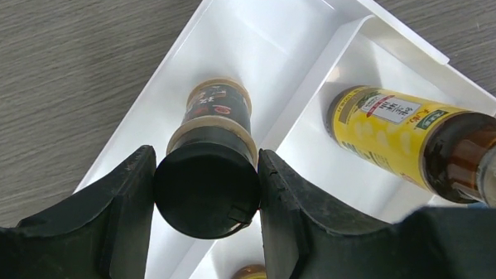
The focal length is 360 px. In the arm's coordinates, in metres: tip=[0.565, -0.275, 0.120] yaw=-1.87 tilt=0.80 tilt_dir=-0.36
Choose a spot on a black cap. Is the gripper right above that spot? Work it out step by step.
Black cap: pixel (204, 180)
Spot straight below the gripper: (204, 151)
Error right in the image ≈ -0.002 m
Error up in the image ≈ -0.005 m
Image right, in the arm's axes = (cos(yaw), sin(yaw)) = (cos(-1.87), sin(-1.87)) = (-0.295, -0.956)
Image up, in the arm's axes = (-sin(yaw), cos(yaw)) = (0.956, -0.295)
Move = error right × image right + error up × image up = -0.002 × (-0.295, -0.956) + (-0.005) × (0.956, -0.295) = (-0.004, 0.003) m
New position = tip + move = (0.565, -0.275) + (-0.004, 0.003) = (0.561, -0.272) m
Distance to move = √((-0.004)² + 0.003²) = 0.005 m
Lined up (within 0.02 m)? 0.005 < 0.02, so yes
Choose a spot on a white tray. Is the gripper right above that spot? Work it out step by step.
White tray: pixel (287, 31)
Spot straight below the gripper: (204, 151)
Error right in the image ≈ 0.058 m
Error up in the image ≈ 0.061 m
Image right, in the arm's axes = (cos(yaw), sin(yaw)) = (cos(-1.87), sin(-1.87)) = (-0.295, -0.956)
Image up, in the arm's axes = (-sin(yaw), cos(yaw)) = (0.956, -0.295)
Move = error right × image right + error up × image up = 0.058 × (-0.295, -0.956) + 0.061 × (0.956, -0.295) = (0.041, -0.073) m
New position = tip + move = (0.565, -0.275) + (0.041, -0.073) = (0.606, -0.348) m
Distance to move = √(0.041² + (-0.073)²) = 0.084 m
Lined up (within 0.02 m)? 0.084 ≥ 0.02, so no
